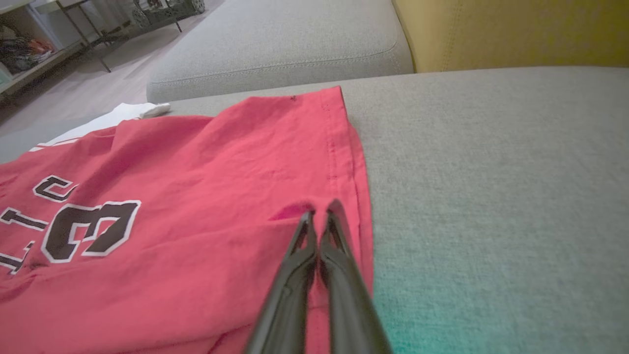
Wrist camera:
**I'm checking: the point at x=434, y=43 further than 14 centimetres from the camera? True or false?**
True.

**Tell me the distance between the camera and the point at x=537, y=121.**
18.8 centimetres.

**Please tell me the depth of the point at x=380, y=217 as seen from the camera.**
14.8 centimetres.

**Depth reading at the point at x=515, y=184?**
15.0 centimetres.

**Which one is deeper in the image, the point at x=477, y=107 or the point at x=346, y=146?**
The point at x=477, y=107.

**Estimate how far from the lens the point at x=93, y=76 is.**
157.5 centimetres.

